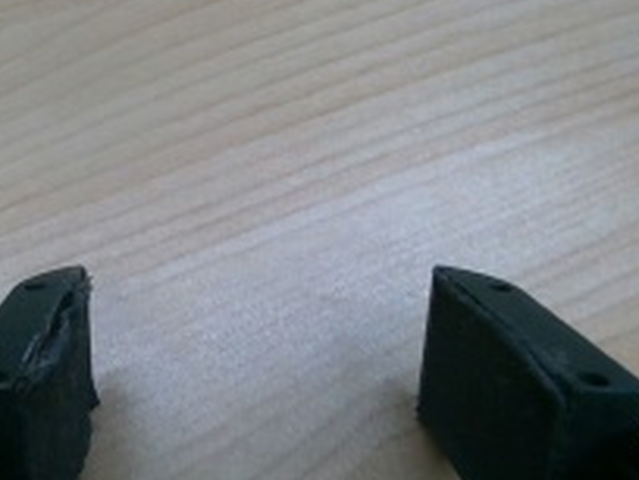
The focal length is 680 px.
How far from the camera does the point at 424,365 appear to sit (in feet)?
0.336

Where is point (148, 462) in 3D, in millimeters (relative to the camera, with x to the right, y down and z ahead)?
(-26, 34, 99)

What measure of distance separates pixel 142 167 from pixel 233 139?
19 mm

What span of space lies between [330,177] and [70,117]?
5.5 cm

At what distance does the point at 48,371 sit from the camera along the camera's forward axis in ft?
0.222

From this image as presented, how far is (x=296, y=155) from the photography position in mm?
138

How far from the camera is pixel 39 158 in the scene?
0.422 ft

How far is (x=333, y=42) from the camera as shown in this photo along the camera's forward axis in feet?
0.516

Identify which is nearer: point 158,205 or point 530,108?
point 158,205

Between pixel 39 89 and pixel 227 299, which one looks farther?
pixel 39 89

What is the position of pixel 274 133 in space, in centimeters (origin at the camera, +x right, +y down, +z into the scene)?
(-1.0, -2.2, 14.0)

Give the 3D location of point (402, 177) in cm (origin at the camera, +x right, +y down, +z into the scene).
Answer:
(1.5, -1.2, 13.8)

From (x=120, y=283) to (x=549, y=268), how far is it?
0.250 ft

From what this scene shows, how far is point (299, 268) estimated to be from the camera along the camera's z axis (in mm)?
123

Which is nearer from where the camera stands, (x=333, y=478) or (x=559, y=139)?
(x=333, y=478)

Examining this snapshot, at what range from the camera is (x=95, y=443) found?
0.099 meters

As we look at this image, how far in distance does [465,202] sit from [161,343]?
0.064 meters

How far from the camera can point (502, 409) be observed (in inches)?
3.06

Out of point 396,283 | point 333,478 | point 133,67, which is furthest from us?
point 133,67

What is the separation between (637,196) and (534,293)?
33 mm

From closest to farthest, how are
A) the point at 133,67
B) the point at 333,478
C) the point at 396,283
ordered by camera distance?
the point at 333,478, the point at 396,283, the point at 133,67

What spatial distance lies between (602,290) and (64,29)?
12.3cm

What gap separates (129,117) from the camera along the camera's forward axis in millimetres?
138
